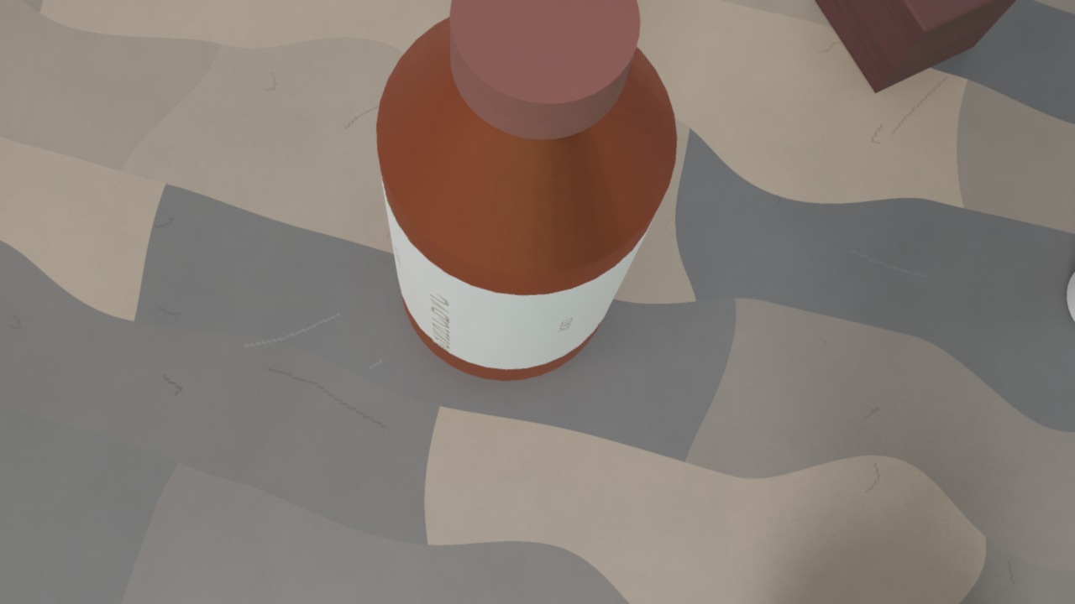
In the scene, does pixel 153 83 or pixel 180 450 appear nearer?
pixel 180 450

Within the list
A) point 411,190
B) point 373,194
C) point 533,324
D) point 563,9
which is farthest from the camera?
point 373,194

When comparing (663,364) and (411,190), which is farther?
(663,364)

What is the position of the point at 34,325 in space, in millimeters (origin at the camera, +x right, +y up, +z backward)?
(-134, -6, -285)

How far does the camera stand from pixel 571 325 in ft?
0.807

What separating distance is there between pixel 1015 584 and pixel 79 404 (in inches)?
9.93

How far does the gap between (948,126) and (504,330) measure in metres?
0.167

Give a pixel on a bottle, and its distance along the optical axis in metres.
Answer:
[521,176], 0.184 metres

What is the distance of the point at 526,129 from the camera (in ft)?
0.567

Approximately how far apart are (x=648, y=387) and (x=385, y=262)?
81 millimetres

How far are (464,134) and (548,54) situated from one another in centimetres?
2.4

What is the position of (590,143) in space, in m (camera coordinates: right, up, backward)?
(0.009, 0.027, -0.183)

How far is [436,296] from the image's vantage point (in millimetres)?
234

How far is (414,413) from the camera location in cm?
28.6

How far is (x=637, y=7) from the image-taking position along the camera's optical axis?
17.0 cm

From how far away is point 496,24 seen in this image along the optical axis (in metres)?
0.167

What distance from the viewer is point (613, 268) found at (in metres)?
0.216

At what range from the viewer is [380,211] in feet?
0.989
